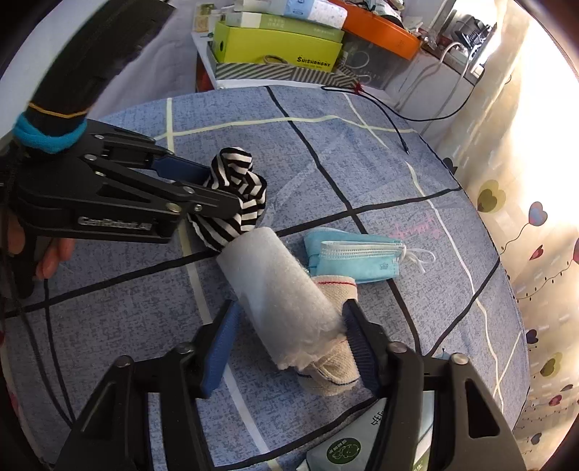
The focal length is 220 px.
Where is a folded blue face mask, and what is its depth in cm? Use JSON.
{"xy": [351, 257], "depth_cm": 15.6}
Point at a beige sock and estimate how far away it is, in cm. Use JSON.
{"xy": [333, 373], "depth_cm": 11.4}
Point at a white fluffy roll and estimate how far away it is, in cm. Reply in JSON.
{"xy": [275, 290], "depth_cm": 11.8}
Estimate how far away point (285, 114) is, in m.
0.275
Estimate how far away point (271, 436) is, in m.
0.116
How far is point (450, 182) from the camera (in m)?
0.325
